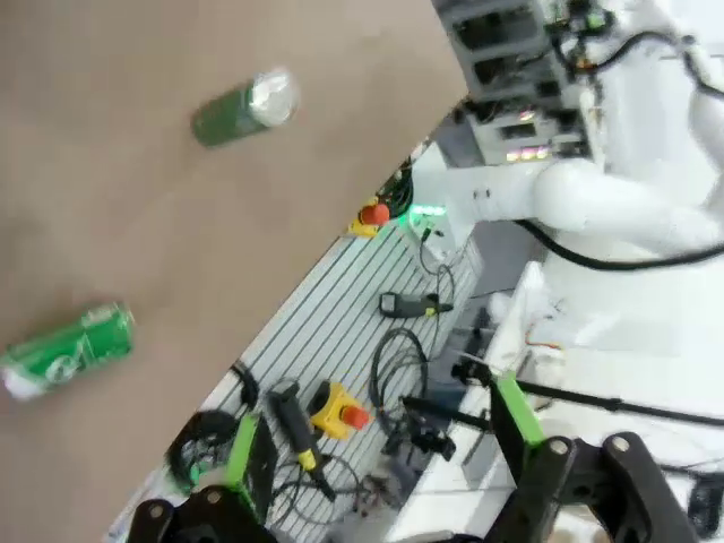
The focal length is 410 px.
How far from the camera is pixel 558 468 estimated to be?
8.4 cm

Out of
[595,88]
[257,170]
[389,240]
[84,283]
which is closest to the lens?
[84,283]

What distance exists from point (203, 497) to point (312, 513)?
75.5cm

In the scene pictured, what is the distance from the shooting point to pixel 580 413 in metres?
1.359

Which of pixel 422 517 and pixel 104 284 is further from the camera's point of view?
pixel 422 517

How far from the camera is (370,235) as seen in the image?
0.737 meters

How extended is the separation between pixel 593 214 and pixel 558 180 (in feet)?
0.268

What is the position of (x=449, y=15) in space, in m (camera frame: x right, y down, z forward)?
(0.519, -1.808, 2.203)

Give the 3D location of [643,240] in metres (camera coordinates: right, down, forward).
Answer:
(0.465, -0.089, 0.585)

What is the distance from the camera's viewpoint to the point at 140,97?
13.64 inches

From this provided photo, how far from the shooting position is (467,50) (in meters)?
2.360

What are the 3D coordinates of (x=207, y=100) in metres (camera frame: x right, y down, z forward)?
(-0.185, -0.219, 0.405)

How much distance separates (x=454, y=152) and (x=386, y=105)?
2.288 meters

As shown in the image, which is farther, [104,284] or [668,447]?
[668,447]

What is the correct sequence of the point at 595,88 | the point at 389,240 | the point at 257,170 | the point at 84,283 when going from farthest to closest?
the point at 595,88 → the point at 389,240 → the point at 257,170 → the point at 84,283

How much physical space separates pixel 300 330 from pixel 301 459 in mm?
229

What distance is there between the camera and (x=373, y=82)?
0.603 meters

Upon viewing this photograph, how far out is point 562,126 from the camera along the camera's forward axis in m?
2.483

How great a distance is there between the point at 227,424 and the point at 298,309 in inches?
9.02

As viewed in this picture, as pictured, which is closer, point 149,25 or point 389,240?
point 149,25

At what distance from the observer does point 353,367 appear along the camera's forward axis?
807mm

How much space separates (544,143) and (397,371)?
8.106 ft

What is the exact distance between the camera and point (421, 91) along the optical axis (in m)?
0.699
